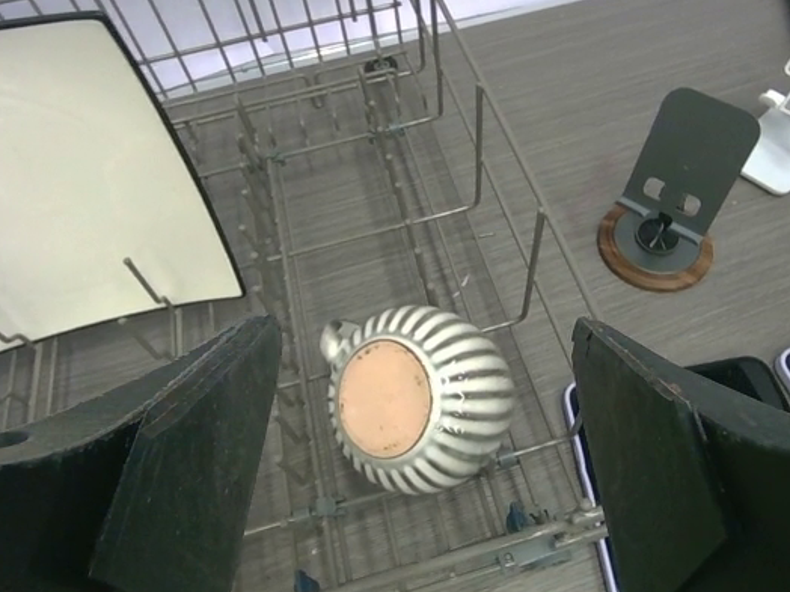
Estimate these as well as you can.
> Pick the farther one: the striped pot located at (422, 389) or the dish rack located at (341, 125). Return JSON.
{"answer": "dish rack"}
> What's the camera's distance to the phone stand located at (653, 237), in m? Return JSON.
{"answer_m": 0.479}
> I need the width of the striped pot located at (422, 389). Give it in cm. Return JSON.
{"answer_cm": 9.7}
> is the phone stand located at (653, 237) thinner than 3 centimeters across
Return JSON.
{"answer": false}
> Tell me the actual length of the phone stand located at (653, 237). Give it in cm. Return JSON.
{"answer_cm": 15.3}
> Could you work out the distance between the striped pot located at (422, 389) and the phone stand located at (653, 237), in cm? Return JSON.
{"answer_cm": 27.4}
